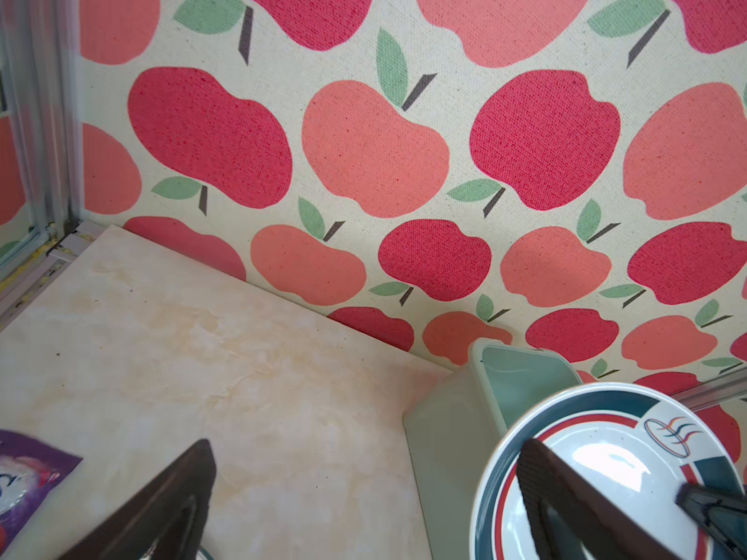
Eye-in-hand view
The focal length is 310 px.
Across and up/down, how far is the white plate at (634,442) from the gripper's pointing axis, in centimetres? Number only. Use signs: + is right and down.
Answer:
18.1, 10.1
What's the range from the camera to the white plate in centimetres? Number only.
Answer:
21.0
